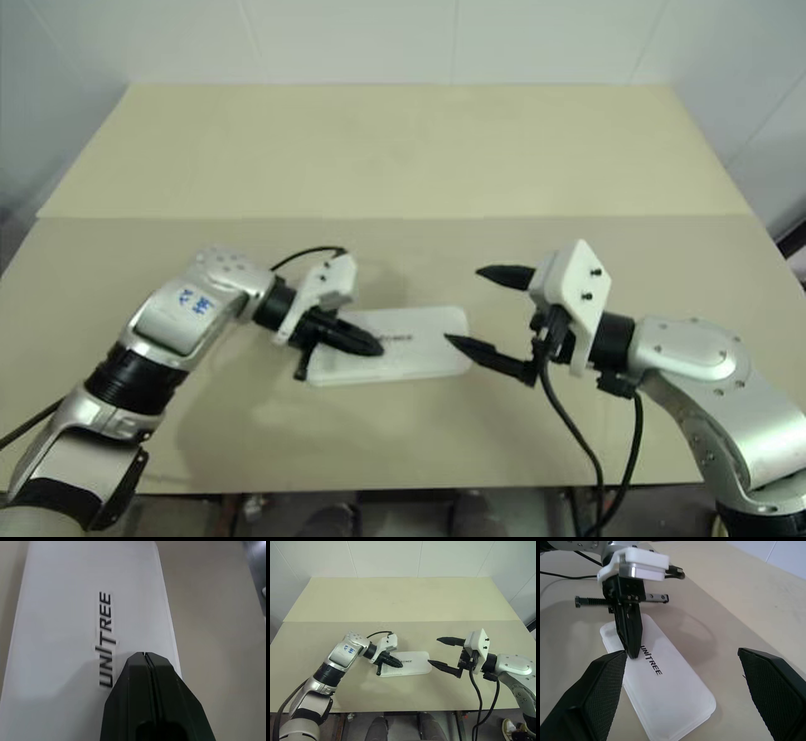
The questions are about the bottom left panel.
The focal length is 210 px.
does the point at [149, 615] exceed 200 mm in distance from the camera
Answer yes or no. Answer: no
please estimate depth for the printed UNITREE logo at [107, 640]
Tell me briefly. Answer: Around 98 mm.
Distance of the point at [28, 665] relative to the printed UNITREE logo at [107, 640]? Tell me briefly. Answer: Somewhere around 36 mm.
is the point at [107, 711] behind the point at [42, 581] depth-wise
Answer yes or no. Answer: no
